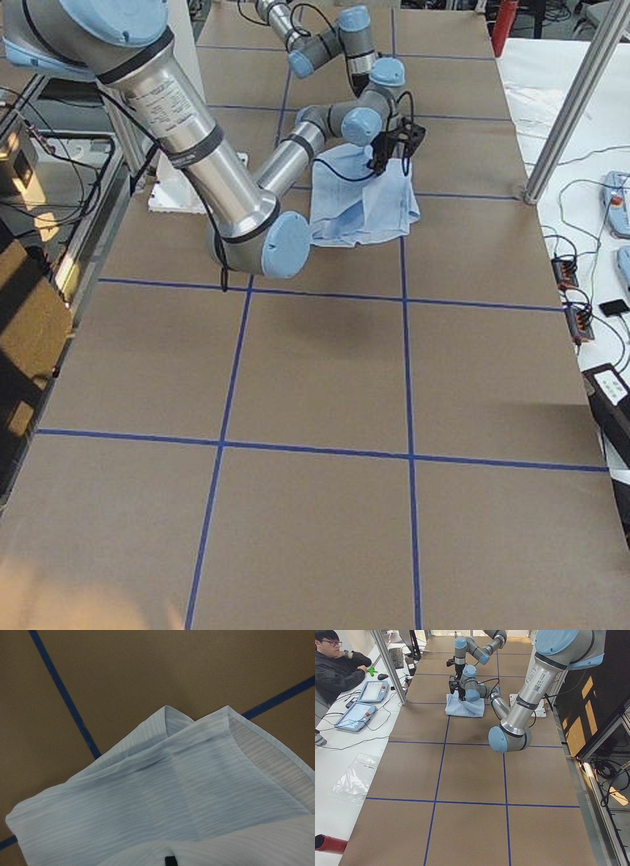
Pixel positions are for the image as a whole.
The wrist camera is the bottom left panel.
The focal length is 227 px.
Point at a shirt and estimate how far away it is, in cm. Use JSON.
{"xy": [162, 797], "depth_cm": 25.8}
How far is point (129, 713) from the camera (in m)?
0.271
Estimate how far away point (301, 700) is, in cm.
24.2
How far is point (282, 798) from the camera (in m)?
0.241
